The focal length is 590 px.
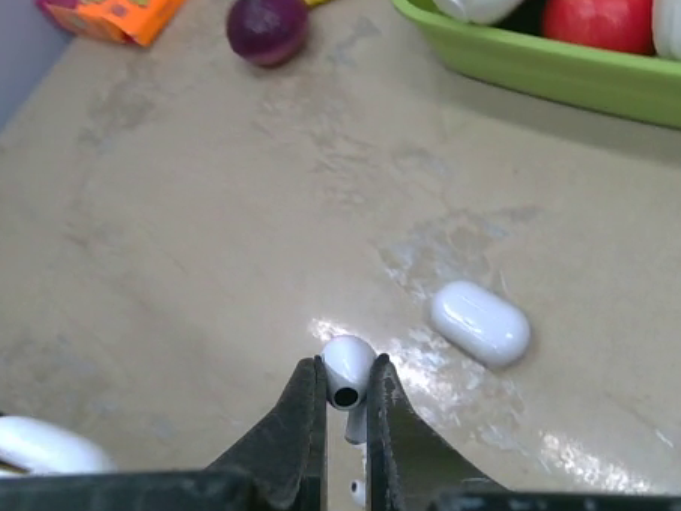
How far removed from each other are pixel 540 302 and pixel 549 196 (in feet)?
0.27

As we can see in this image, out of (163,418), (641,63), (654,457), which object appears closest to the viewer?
(654,457)

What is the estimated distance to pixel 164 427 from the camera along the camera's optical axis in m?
0.43

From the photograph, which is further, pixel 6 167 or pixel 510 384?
pixel 6 167

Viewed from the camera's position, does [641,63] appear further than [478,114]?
No

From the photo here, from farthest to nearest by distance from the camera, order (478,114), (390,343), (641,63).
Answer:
(478,114) > (390,343) > (641,63)

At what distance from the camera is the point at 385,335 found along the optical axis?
1.331ft

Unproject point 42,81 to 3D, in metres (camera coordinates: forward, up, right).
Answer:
(0.686, 0.195, -0.335)

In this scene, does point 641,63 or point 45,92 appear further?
point 45,92

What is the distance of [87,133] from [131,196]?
11.5 centimetres

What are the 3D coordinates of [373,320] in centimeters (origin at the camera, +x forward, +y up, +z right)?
(41.4, -4.6, 2.3)

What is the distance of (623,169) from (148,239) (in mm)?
383

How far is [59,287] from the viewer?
532mm

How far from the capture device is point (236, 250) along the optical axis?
19.02 inches

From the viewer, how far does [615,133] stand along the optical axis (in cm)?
41.8

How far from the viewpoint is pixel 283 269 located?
1.507ft

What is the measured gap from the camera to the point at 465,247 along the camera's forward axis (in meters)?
0.42

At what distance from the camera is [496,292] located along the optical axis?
39.4 cm

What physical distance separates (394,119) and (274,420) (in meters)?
0.42

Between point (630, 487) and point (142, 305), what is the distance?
49.3 cm

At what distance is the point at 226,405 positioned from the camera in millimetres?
422

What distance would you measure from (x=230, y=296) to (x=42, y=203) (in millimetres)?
257

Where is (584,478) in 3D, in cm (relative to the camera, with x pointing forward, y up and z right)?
(32.4, -12.7, 13.9)
